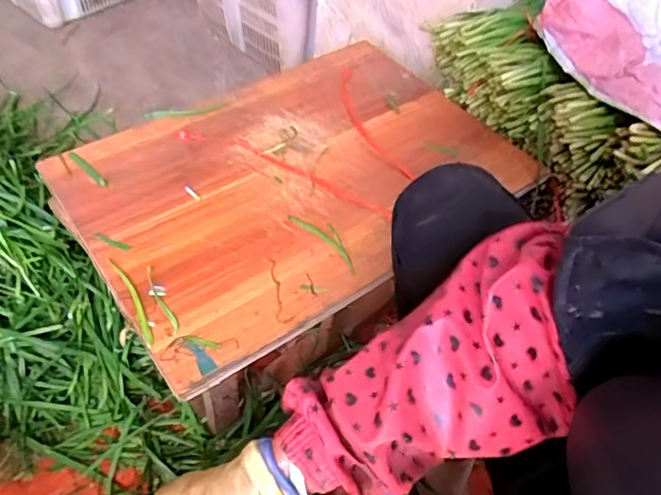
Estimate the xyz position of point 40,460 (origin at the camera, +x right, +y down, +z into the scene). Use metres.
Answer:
(-0.388, 0.286, 0.692)

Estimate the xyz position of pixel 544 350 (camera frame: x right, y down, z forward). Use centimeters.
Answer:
(12.4, 6.0, 31.5)

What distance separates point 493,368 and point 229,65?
1.080m

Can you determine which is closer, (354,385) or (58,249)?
(354,385)

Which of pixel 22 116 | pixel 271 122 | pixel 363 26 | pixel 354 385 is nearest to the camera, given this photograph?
pixel 354 385

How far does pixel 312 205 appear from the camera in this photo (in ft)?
2.111

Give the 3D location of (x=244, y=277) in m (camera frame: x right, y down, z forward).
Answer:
(-0.093, 0.032, 0.571)

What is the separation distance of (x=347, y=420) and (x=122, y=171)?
0.468m

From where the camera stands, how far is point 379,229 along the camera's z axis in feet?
2.045

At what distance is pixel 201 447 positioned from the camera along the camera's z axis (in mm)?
712

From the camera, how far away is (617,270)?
22.7 cm

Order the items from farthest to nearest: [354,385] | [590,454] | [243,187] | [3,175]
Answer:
[3,175] > [243,187] > [354,385] > [590,454]

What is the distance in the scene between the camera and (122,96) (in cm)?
119.3

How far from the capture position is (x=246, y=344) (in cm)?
52.2

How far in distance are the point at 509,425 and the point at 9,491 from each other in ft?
2.137

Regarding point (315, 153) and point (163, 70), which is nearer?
point (315, 153)

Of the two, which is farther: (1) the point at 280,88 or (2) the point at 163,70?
(2) the point at 163,70

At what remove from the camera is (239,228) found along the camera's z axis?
60.9 cm

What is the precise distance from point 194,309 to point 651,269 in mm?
422

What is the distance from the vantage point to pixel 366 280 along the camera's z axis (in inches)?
22.82

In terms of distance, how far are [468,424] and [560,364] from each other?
0.062 m

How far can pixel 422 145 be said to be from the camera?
27.69 inches
